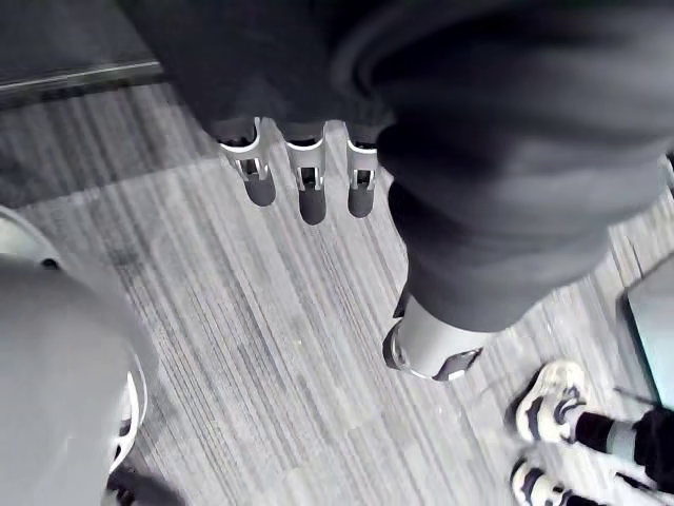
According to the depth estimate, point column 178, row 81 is 6 cm from the camera.
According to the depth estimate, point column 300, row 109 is 7 cm from the camera.
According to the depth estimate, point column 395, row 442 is 59 cm from the camera.
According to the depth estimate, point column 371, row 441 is 58 cm from the camera.
